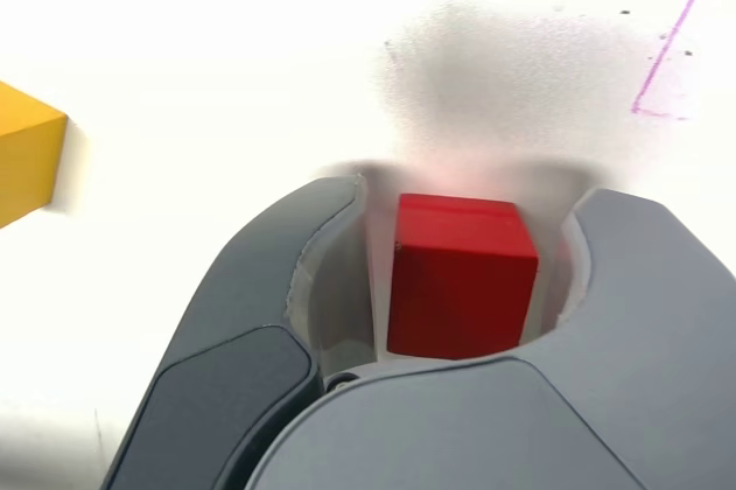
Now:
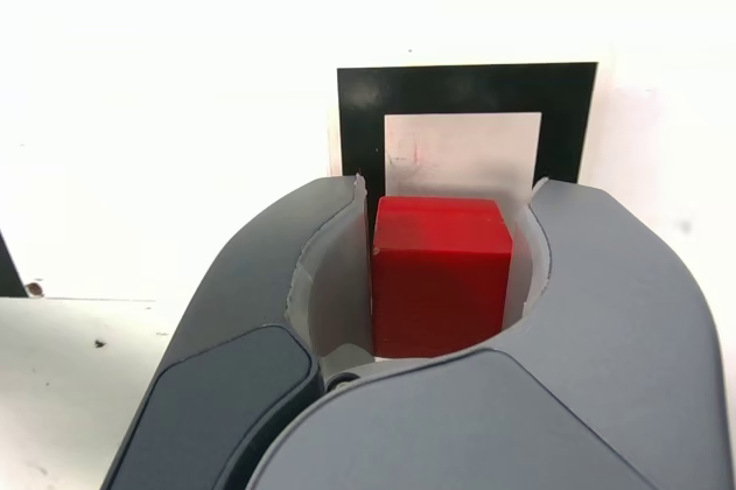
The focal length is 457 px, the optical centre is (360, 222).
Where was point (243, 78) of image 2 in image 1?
hidden
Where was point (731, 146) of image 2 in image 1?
out of view
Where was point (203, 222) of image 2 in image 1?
out of view
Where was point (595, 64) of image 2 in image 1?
out of view
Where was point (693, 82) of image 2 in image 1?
out of view
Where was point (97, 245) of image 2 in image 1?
out of view
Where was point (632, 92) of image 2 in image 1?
out of view
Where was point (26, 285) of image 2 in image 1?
out of view
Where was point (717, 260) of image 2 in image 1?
out of view
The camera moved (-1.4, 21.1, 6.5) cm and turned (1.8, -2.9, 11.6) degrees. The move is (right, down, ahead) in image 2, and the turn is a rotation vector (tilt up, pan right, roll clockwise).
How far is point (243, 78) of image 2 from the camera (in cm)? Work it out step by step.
Match in image 1: hidden, so can't triangulate
Depth ≈ 18.0 cm
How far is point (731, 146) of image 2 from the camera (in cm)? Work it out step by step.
Match in image 1: out of view, so can't triangulate
Depth ≈ 17.7 cm
